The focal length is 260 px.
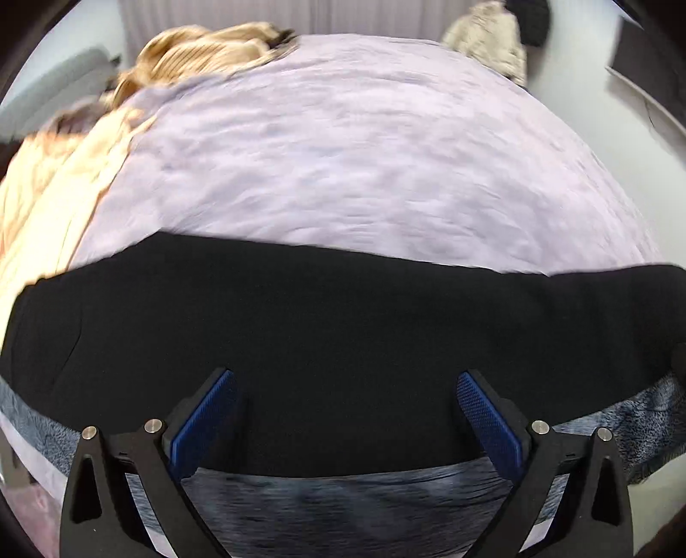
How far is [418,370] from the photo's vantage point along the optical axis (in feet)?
0.45

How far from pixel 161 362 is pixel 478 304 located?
210 mm

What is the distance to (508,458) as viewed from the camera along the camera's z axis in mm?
61

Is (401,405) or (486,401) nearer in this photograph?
(486,401)

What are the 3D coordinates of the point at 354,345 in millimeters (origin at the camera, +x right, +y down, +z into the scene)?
(6, 30, 147)

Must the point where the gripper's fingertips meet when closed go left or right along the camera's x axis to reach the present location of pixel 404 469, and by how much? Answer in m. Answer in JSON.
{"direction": "right", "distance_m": 0.031}

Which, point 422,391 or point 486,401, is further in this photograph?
point 422,391

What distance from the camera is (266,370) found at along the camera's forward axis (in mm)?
138

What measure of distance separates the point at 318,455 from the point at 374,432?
0.104 feet

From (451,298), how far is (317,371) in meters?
0.09

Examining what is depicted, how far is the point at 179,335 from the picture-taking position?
14.8 centimetres

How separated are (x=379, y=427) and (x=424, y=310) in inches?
2.84

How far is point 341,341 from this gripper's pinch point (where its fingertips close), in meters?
0.02

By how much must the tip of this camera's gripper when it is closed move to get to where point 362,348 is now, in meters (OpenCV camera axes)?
(0.010, -0.003, 0.016)

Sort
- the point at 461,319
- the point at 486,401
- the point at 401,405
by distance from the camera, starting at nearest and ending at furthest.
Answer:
the point at 486,401 → the point at 401,405 → the point at 461,319

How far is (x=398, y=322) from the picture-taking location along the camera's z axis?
0.15 metres

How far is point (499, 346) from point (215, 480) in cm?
18.5

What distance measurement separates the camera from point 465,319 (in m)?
0.15

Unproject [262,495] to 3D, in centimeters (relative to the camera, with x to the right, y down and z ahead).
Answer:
(-4.3, 10.5, 10.2)

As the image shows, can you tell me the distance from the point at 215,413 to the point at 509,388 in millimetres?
159

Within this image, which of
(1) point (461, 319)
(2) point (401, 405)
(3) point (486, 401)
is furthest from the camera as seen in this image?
(1) point (461, 319)

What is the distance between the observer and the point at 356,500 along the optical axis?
104mm

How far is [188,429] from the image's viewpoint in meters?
0.07

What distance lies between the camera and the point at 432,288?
0.16 m

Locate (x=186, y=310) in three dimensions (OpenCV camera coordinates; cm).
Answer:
(-10.8, 1.2, 15.7)

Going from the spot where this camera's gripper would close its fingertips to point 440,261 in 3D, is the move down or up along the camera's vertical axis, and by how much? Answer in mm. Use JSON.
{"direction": "up", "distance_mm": 56}

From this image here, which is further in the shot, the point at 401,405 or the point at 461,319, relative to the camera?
the point at 461,319
